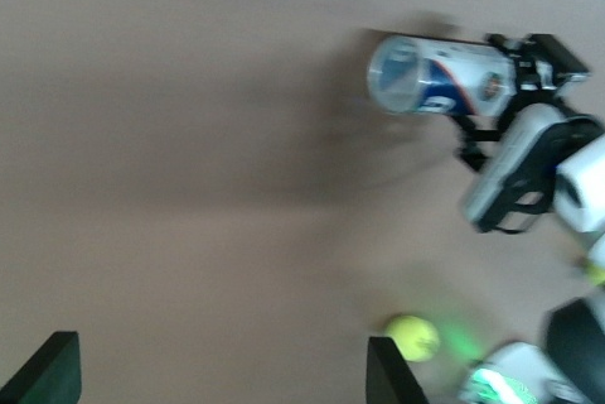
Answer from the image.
what sideways move puts the gripper in line with the can at pixel (427,78)?
Options: right: 6.2 inches | left: 6.2 inches
Answer: right: 6.2 inches
fingertips to the can at pixel (427,78), forward component along the approach axis only?
Options: 10.4 inches | 14.6 inches
Answer: 10.4 inches
How much do I need to move up or down, in my own frame, to center the gripper on the can at pixel (427,78)?
Options: down: 4.9 inches | up: 4.9 inches
Answer: up: 4.9 inches
